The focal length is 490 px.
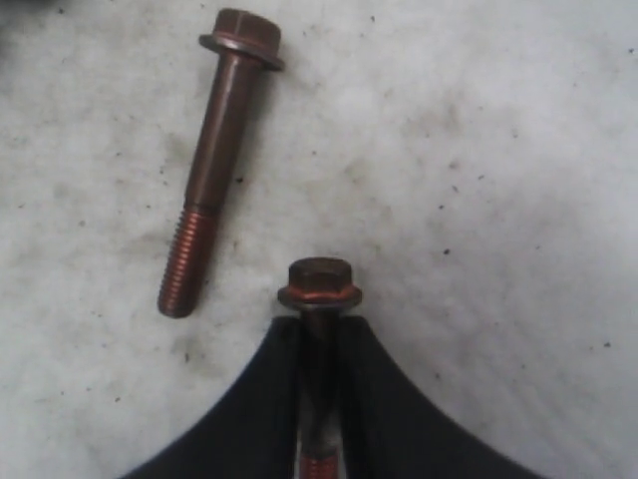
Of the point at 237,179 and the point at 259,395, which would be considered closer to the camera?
the point at 259,395

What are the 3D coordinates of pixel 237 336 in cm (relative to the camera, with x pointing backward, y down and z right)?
(-12.6, 3.1, -2.1)

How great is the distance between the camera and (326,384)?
0.11 metres

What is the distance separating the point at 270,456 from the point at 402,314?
0.07 meters

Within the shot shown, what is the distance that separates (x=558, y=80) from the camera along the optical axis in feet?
0.41

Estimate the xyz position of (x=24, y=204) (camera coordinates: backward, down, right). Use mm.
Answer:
(-122, -3, -73)

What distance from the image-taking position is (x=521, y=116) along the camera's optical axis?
0.413 ft

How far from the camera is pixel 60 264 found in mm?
123

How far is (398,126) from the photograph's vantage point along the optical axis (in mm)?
125

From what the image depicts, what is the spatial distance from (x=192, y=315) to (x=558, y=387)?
3.85 inches

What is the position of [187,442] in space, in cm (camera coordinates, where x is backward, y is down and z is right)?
(-6.7, 3.1, -1.8)

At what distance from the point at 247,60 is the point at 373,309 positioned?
2.71 inches

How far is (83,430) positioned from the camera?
4.95 inches

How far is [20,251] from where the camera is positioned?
0.12m

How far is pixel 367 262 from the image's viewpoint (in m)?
0.13

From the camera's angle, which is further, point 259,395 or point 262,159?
point 262,159

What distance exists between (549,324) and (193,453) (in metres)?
0.10

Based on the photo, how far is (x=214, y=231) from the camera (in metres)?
0.12

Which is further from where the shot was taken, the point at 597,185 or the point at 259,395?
the point at 597,185

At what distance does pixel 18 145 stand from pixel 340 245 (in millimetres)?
84

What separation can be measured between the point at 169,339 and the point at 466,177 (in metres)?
0.09
